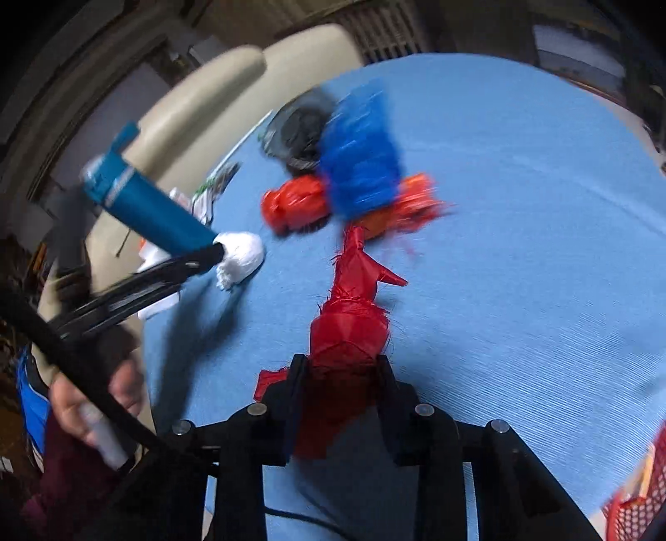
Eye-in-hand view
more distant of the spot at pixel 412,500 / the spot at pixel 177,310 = spot at pixel 177,310
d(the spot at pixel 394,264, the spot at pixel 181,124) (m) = 0.640
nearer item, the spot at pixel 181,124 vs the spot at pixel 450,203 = spot at pixel 450,203
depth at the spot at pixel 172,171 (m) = 0.507
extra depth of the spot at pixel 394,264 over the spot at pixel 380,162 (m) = 0.037
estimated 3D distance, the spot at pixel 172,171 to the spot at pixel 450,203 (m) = 0.654
